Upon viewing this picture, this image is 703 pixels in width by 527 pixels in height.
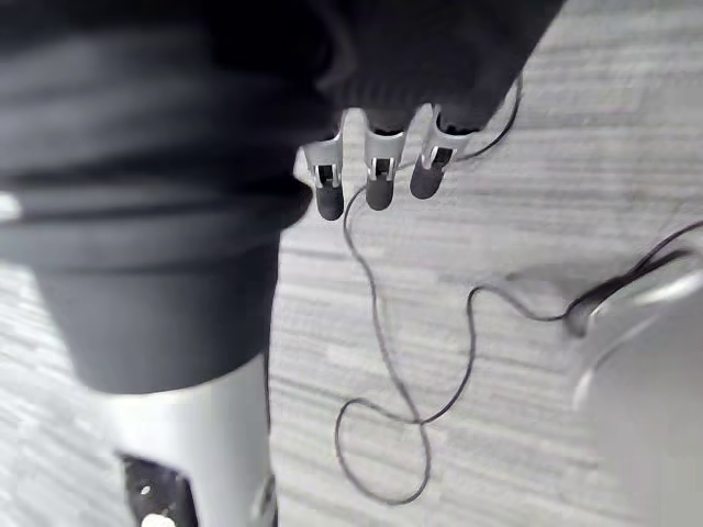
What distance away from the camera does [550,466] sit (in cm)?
53.5

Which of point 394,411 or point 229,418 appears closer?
point 229,418

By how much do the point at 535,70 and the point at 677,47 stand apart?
0.177 meters

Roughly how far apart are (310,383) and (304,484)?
0.234m

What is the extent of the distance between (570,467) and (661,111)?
1.769 feet

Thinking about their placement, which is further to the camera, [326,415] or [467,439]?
[326,415]

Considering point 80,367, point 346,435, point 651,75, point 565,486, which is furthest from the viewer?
point 346,435

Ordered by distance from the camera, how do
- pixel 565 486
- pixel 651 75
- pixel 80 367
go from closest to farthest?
pixel 80 367
pixel 651 75
pixel 565 486

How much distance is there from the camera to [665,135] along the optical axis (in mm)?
454

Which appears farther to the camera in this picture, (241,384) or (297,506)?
(297,506)

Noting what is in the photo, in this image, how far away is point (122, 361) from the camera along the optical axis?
0.267ft

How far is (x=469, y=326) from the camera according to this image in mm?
575

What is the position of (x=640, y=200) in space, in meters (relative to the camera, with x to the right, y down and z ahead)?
(0.422, -0.108, 0.470)

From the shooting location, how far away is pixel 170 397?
0.282ft

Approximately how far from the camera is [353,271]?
661 millimetres

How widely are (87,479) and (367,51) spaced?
156.7 centimetres

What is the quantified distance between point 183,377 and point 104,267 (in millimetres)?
33

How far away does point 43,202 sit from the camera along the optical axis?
2.54 inches

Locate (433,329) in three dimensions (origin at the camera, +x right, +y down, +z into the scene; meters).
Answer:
(0.164, 0.097, 0.602)

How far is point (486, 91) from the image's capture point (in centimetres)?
6.4

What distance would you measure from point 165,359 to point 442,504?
70.3cm

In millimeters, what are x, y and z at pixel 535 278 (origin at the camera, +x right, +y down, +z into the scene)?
(306, 3, 530)

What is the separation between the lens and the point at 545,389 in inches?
20.94
